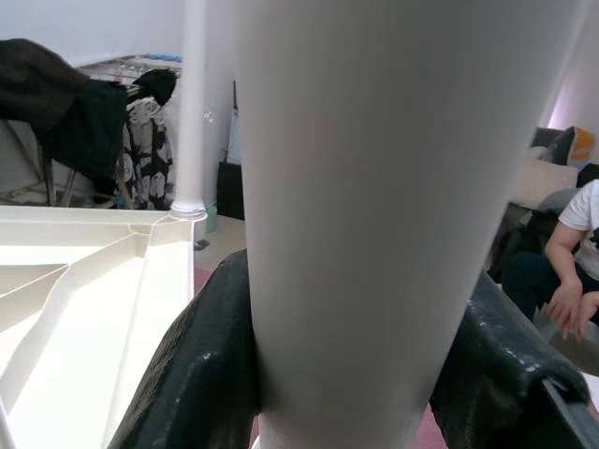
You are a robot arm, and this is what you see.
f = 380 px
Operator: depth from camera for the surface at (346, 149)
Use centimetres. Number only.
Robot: 4.7
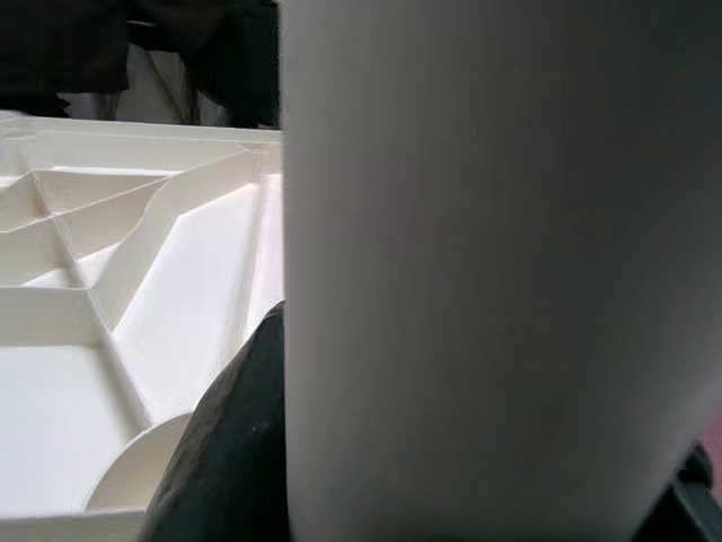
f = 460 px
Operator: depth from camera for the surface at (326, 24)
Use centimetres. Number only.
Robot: 6.2
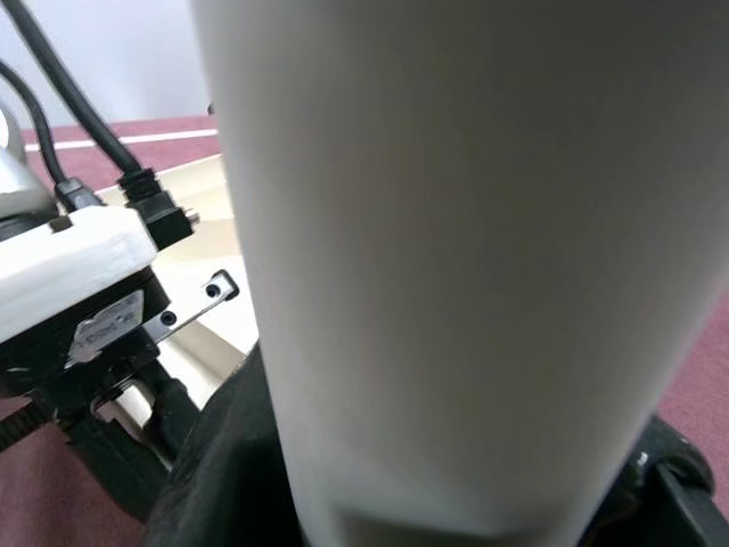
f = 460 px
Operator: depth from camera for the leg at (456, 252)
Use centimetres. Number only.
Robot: 4.5
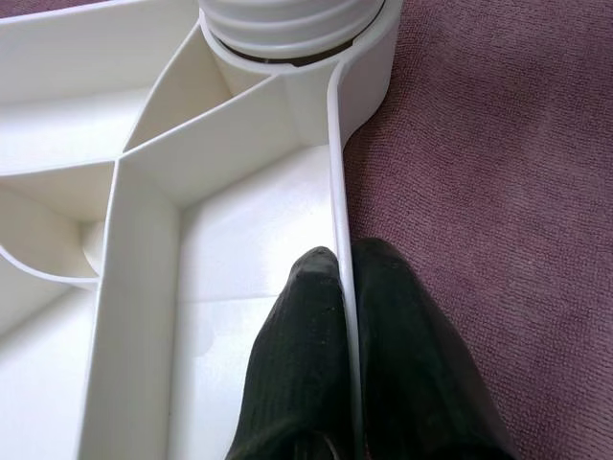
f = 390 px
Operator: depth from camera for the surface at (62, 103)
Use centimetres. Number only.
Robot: 18.6
